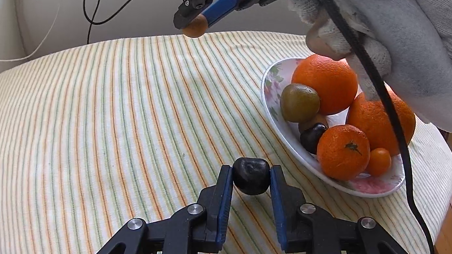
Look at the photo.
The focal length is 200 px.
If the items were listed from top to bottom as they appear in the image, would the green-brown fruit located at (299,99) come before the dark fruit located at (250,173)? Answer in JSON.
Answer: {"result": "yes"}
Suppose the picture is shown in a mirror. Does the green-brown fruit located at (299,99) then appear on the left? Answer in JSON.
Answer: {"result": "yes"}
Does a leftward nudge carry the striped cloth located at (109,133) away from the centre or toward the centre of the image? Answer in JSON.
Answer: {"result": "away from the centre"}
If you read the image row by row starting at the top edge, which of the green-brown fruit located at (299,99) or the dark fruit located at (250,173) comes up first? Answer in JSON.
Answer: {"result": "the green-brown fruit"}
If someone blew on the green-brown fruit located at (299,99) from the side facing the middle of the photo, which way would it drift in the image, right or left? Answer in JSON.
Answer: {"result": "right"}
